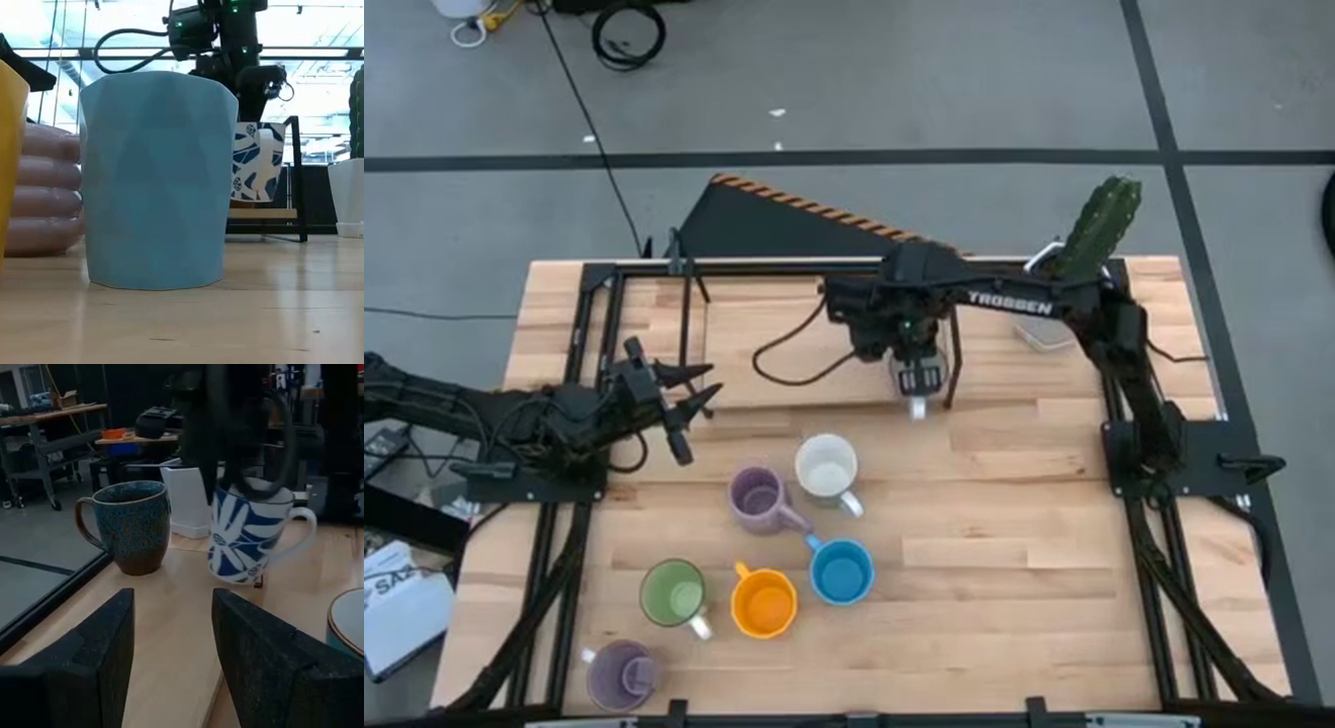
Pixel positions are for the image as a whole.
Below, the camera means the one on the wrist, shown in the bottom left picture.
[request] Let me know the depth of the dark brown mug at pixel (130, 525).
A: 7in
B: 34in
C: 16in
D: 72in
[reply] C: 16in
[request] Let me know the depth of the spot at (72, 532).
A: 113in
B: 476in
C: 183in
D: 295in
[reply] A: 113in
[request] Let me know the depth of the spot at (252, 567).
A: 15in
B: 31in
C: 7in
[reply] A: 15in
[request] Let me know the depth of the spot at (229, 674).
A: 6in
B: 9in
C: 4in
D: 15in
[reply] C: 4in
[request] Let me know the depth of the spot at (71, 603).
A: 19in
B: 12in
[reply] A: 19in
